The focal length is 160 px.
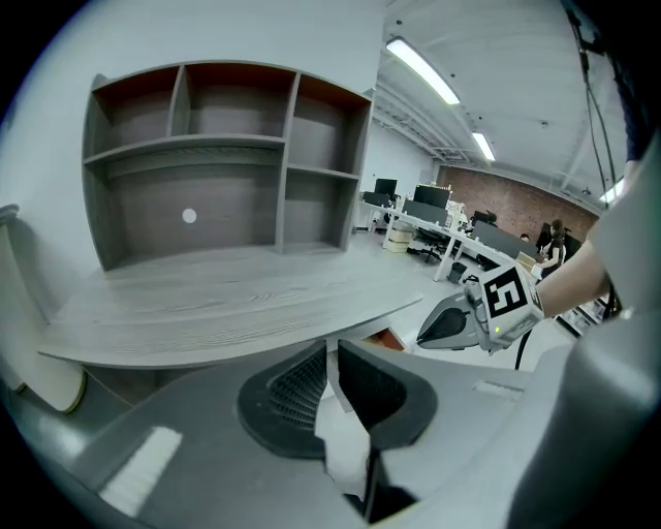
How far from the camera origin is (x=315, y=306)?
304mm

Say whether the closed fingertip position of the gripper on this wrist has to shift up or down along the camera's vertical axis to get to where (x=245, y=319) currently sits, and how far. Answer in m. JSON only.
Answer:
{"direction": "down", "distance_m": 0.044}

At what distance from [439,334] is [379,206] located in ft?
10.833

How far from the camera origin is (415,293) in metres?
0.391

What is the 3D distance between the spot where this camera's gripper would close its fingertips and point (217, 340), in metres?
0.210

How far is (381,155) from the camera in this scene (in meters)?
3.301

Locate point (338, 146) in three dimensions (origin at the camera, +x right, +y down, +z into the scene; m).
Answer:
(0.035, -0.452, 0.510)

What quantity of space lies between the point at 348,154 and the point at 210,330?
25.91 inches

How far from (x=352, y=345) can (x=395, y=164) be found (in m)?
4.739

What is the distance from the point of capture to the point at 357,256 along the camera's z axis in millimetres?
567

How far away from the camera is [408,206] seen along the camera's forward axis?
2.412 m

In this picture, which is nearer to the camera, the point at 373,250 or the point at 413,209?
the point at 413,209

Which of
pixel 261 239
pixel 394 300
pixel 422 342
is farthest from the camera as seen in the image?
pixel 261 239

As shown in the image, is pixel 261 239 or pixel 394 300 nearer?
pixel 394 300

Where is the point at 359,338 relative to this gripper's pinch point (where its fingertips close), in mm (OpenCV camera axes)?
(64, 119, 229)

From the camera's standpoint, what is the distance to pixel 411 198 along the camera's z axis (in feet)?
8.063

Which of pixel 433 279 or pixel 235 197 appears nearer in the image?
pixel 235 197

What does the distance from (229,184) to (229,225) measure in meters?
0.141

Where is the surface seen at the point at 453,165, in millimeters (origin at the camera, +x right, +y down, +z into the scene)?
(3979, -3147, 3664)

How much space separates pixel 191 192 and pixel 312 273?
470 mm

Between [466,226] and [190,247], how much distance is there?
2952 mm

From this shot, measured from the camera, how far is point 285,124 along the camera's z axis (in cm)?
32.0

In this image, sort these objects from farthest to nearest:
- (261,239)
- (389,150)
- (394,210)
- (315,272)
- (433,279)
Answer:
1. (389,150)
2. (394,210)
3. (433,279)
4. (261,239)
5. (315,272)

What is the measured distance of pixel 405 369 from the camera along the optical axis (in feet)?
0.206

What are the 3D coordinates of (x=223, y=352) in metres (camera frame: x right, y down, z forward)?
(-0.153, 0.129, 0.182)

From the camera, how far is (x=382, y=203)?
302.5cm

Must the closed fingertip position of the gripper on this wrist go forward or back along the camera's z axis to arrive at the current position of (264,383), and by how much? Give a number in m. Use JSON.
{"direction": "back", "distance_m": 0.055}
